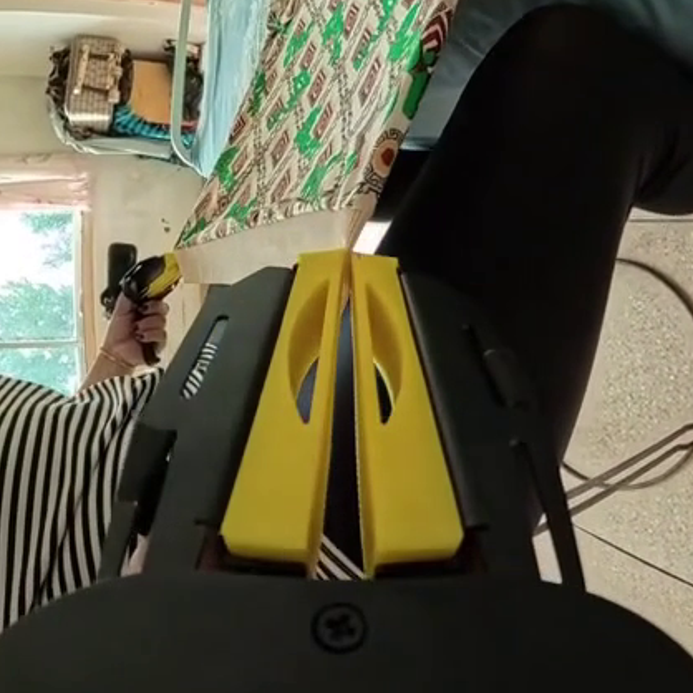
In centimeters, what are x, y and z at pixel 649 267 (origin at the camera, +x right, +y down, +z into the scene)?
(61.5, -13.9, 81.4)

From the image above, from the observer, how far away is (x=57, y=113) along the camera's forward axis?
262.1 centimetres

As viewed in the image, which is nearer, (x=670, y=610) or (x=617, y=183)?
(x=617, y=183)

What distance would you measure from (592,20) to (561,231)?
17.5cm

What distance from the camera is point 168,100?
2.905 meters

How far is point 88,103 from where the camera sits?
2553 millimetres

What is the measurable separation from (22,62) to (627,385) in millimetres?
4301

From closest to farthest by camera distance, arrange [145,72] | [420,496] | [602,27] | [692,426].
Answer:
1. [420,496]
2. [602,27]
3. [692,426]
4. [145,72]

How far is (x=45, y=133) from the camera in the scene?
123.44 inches

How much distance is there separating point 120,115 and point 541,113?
133.98 inches

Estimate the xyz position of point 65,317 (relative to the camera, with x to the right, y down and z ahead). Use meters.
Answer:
(-2.615, -0.192, 3.863)

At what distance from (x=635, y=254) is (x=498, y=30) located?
0.669 m

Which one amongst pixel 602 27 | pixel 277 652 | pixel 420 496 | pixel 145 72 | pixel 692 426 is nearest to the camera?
pixel 277 652

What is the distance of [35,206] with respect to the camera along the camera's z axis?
3.271 meters

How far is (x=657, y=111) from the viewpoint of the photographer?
275 mm

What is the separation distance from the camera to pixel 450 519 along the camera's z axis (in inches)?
2.67

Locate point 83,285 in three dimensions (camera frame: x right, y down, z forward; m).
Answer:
(-2.329, -0.469, 3.697)

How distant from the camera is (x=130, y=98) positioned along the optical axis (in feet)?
9.098

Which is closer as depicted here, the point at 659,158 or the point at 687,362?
the point at 659,158

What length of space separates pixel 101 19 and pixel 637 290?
325.9 centimetres

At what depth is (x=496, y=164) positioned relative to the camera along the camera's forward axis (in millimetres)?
262

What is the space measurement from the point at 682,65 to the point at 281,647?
49.7 centimetres

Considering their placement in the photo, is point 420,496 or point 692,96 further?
point 692,96
